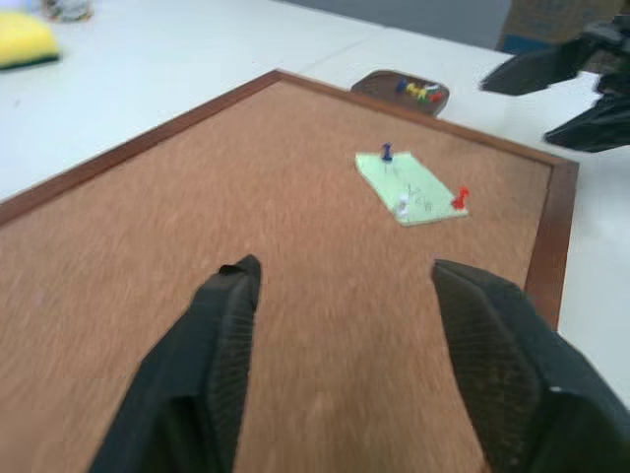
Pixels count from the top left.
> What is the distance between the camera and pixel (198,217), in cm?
approx. 22.2 centimeters
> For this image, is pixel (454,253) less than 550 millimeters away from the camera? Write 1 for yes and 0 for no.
1
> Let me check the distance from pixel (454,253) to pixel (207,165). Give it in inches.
approx. 6.6 inches
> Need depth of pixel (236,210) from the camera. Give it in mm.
approx. 229 millimeters
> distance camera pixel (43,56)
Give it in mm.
approx. 375 millimeters
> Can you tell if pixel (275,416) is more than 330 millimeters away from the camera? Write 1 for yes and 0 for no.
0
